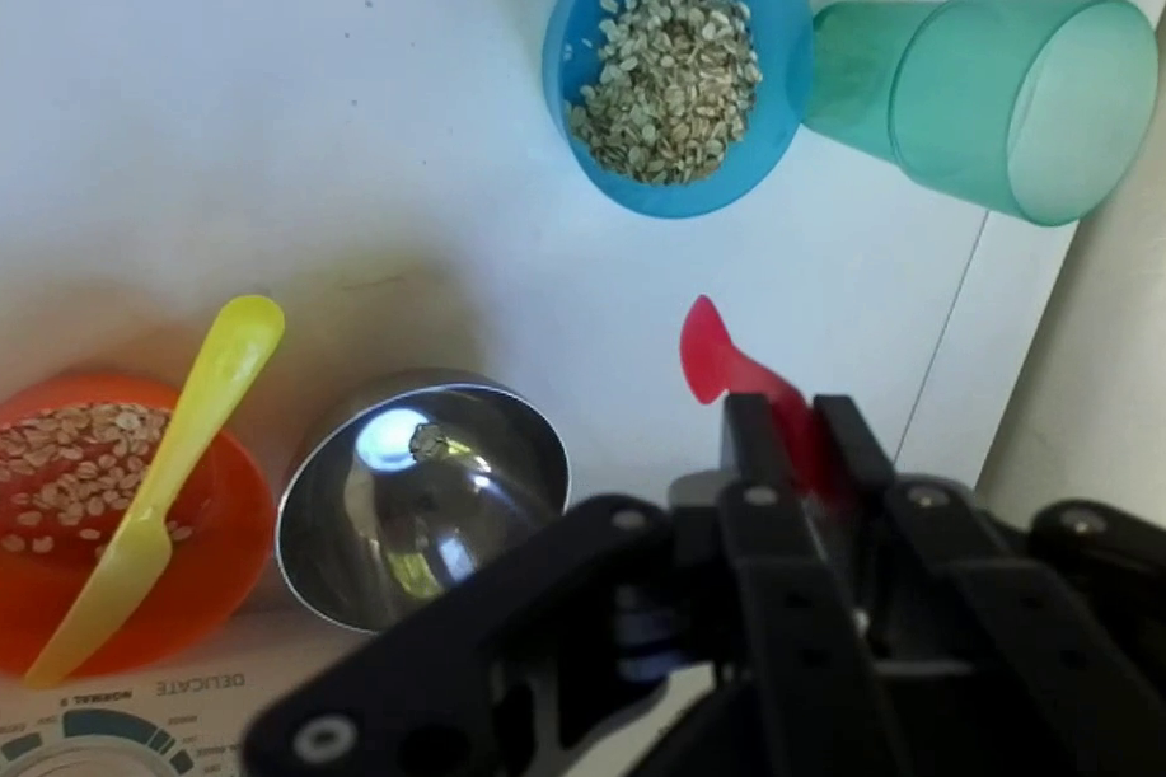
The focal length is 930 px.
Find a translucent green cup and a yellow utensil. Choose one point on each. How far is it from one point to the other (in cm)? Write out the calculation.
Translucent green cup: pixel (984, 88), depth ~ 34.3 cm
Yellow utensil: pixel (244, 336), depth ~ 31.4 cm
Difference in the image plane ~ 27.6 cm
Depth difference = 34.3 - 31.4 = 2.9 cm
Distance = sqrt(difference in the image plane**2 + depth difference**2) = sqrt(27.6**2 + 2.9**2) = 27.8 cm
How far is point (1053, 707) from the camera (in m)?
0.081
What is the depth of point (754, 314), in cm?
50.0
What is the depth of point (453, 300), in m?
0.410
